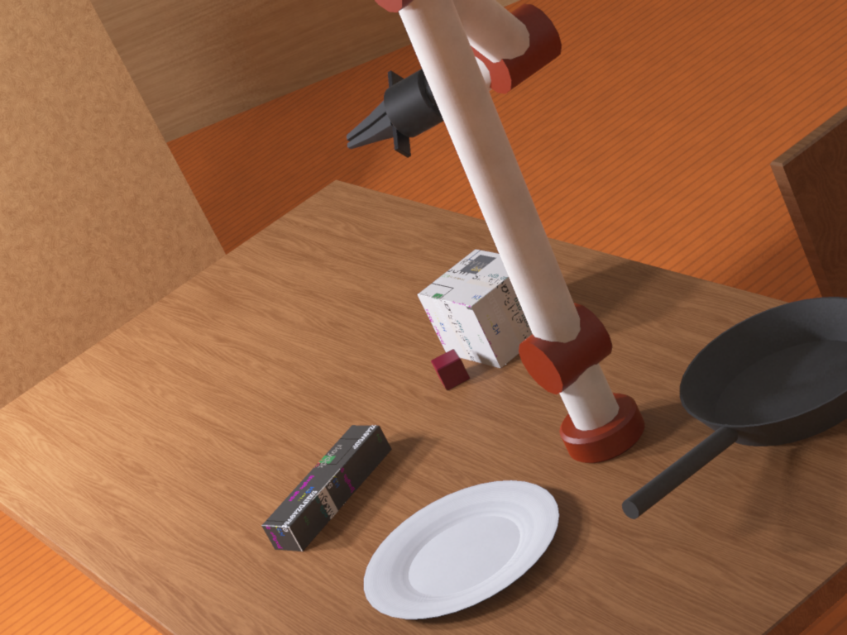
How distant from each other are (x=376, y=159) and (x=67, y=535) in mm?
2592

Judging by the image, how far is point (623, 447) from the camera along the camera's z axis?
234.3cm

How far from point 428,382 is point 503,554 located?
462mm

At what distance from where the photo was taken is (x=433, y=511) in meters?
2.39

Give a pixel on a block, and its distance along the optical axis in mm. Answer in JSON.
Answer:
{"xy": [450, 370], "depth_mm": 2640}

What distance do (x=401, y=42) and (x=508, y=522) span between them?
3693 millimetres

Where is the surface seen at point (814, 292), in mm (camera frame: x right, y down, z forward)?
(705, -46, 3773)

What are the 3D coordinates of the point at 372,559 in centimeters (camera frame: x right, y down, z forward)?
(-5.7, 27.2, 235.3)

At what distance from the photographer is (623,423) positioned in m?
2.34

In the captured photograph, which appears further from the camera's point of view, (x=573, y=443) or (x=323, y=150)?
(x=323, y=150)

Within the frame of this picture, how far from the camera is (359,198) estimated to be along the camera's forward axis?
332.0 centimetres

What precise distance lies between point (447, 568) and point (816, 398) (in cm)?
44.2

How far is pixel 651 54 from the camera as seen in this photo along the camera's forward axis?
16.592 feet

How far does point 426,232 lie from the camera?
3098mm

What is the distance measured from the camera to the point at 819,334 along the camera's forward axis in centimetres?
236.9

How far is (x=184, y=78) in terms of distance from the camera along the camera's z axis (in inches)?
234.11

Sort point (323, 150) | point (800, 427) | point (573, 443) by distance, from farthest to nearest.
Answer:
1. point (323, 150)
2. point (573, 443)
3. point (800, 427)

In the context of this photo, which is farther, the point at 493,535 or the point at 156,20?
the point at 156,20
